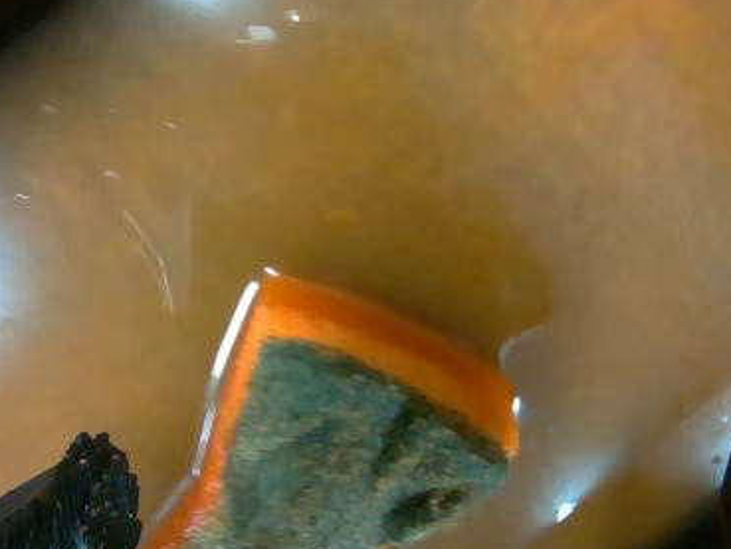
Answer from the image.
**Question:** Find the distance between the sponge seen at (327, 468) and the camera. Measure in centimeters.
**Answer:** Maybe 11.2 cm.

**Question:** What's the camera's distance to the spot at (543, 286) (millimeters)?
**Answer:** Depth: 133 mm.

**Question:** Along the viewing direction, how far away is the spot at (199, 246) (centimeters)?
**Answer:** Looks like 12.7 cm.

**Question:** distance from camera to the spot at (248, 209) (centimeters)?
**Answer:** Depth: 12.5 cm.

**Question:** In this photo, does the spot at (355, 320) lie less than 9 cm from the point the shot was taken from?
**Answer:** No.

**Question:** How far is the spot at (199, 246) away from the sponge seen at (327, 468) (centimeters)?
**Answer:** It comes to 4.8 cm.

